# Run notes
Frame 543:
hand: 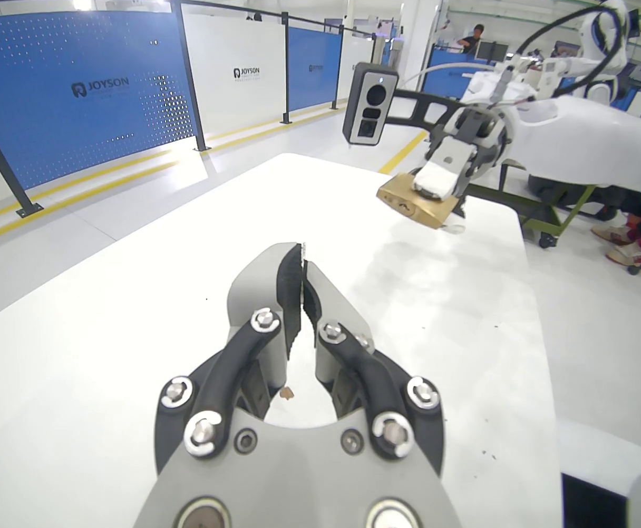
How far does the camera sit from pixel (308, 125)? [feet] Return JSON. {"estimate_ft": 11.2}
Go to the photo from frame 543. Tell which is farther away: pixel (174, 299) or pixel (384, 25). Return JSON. {"estimate": "pixel (384, 25)"}
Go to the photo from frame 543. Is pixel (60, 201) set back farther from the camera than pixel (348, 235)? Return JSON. {"estimate": true}
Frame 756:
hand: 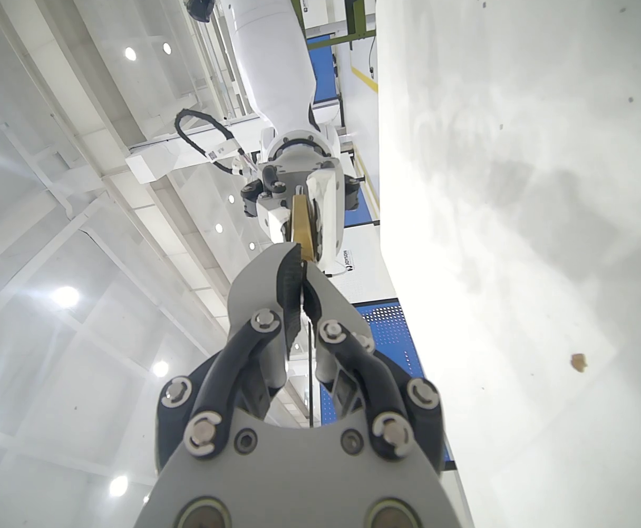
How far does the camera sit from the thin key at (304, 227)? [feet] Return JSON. {"estimate_ft": 0.5}
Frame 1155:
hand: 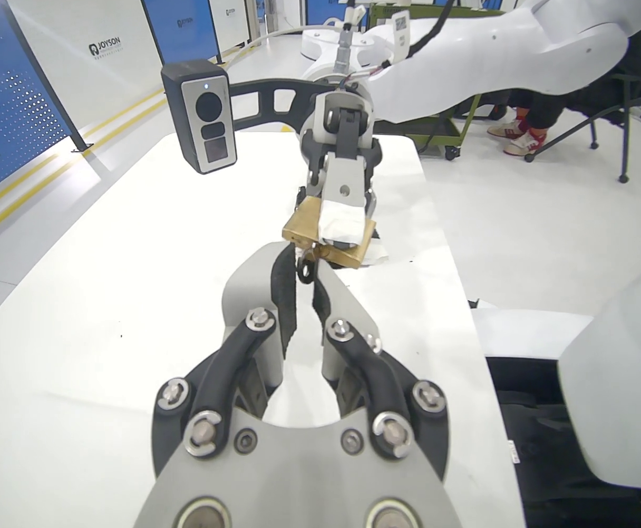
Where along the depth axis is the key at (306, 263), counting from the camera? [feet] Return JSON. {"estimate_ft": 0.4}
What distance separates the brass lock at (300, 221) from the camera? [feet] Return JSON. {"estimate_ft": 0.4}
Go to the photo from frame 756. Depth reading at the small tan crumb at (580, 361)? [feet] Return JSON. {"estimate_ft": 0.5}
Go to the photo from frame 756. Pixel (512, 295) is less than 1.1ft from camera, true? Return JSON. {"estimate": true}
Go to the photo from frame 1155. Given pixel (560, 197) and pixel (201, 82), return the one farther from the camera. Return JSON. {"estimate": "pixel (560, 197)"}
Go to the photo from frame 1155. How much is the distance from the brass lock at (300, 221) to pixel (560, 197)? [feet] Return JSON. {"estimate_ft": 7.0}
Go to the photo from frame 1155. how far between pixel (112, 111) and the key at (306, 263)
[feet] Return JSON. {"estimate_ft": 10.3}
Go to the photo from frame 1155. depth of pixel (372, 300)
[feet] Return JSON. {"estimate_ft": 1.0}
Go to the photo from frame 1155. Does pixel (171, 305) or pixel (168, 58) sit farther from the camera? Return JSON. {"estimate": "pixel (168, 58)"}
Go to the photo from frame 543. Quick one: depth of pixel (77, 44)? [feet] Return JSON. {"estimate_ft": 4.2}
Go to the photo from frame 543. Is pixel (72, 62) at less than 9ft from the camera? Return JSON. {"estimate": true}
